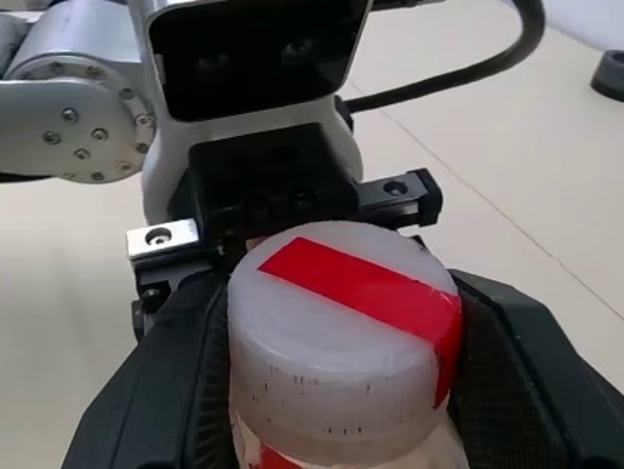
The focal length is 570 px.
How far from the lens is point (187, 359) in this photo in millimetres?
70

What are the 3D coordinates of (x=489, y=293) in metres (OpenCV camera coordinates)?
(0.025, 0.008, 0.083)

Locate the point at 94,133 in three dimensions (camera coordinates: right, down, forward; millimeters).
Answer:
(-83, -38, 210)

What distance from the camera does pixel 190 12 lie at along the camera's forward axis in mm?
95

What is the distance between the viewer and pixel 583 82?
25.83 inches

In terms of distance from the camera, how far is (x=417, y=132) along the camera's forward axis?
51.6cm

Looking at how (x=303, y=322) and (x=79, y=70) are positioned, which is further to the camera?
(x=79, y=70)

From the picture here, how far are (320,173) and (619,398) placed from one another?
8.9 centimetres

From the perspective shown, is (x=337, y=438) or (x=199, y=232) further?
(x=199, y=232)

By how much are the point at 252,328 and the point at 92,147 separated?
0.160m

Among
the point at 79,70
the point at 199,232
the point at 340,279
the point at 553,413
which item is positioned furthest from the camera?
the point at 79,70

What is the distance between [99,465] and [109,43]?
178 millimetres

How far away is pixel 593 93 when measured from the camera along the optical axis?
2.084 feet

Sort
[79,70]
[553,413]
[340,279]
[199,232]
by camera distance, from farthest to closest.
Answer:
[79,70] → [199,232] → [340,279] → [553,413]

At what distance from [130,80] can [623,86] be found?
1.961ft

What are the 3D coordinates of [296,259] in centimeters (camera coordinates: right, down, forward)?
(-0.3, 0.4, 9.4)

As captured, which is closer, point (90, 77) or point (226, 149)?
point (226, 149)

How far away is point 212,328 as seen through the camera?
3.09 inches

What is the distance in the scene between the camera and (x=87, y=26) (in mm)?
204

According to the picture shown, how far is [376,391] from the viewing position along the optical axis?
77mm

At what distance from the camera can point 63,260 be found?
329mm
